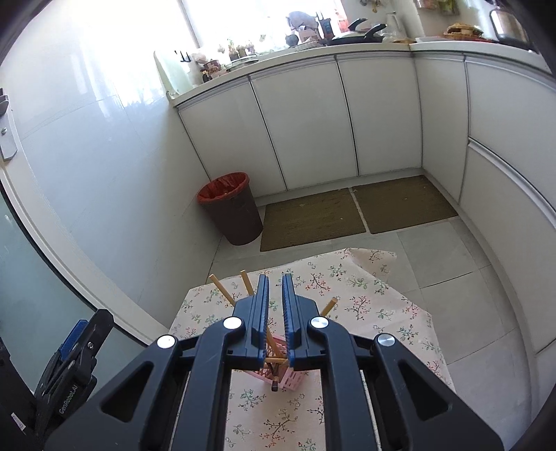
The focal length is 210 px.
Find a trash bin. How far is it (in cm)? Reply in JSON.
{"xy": [226, 198], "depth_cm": 88.8}
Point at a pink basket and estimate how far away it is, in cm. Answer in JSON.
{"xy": [288, 378], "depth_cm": 25.7}
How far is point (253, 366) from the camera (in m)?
0.065
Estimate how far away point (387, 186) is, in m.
1.081
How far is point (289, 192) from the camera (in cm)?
121.0
